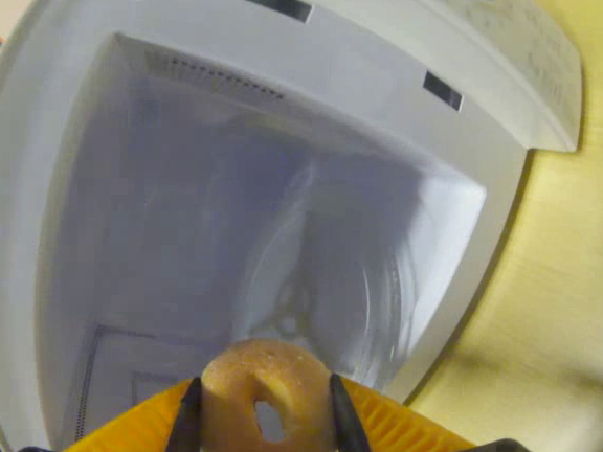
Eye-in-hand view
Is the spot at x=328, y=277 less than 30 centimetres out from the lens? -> Yep
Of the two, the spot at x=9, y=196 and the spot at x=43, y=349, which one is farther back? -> The spot at x=43, y=349
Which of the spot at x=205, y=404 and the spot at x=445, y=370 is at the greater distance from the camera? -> The spot at x=445, y=370
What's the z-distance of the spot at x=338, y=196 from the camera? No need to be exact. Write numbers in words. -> Twenty-six centimetres
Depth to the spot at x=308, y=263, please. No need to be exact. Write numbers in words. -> Twenty-eight centimetres
